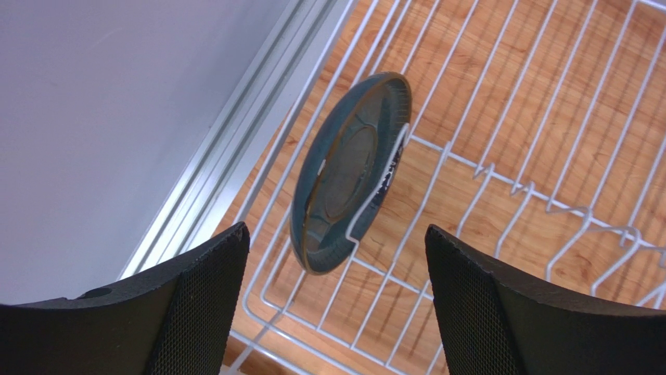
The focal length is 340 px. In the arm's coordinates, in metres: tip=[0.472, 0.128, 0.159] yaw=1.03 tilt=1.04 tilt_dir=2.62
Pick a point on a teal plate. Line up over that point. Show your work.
Teal plate: pixel (344, 164)
Where the gripper would land: (340, 238)
Error right in the image: about 0.003 m
Error up in the image: about 0.045 m
Image right, in the arm's axes = (cos(yaw), sin(yaw)) = (cos(1.03), sin(1.03)) = (0.515, 0.857)
Image up, in the arm's axes = (-sin(yaw), cos(yaw)) = (-0.857, 0.515)
Move = error right * image right + error up * image up = 0.003 * (0.515, 0.857) + 0.045 * (-0.857, 0.515) = (-0.037, 0.026) m
New position = tip + move = (0.472, 0.128) + (-0.037, 0.026) = (0.435, 0.154) m
Distance to move = sqrt((-0.037)^2 + 0.026^2) = 0.045 m
Already lined up (within 0.02 m)? 0.045 >= 0.02, so no
